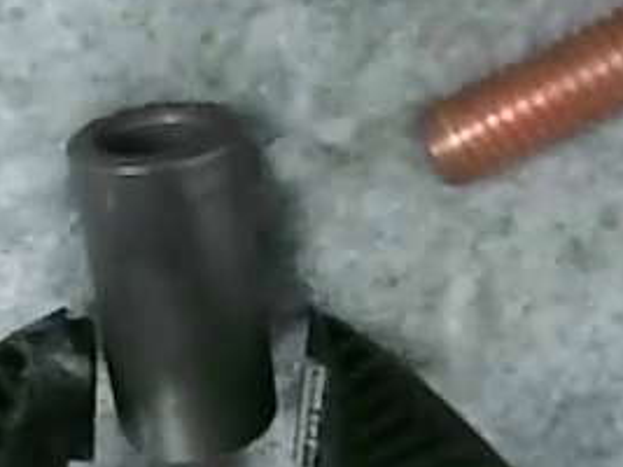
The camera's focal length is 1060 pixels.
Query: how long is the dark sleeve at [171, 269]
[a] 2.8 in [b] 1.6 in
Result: [b]
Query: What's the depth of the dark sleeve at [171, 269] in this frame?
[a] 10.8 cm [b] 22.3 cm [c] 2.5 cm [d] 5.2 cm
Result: [a]
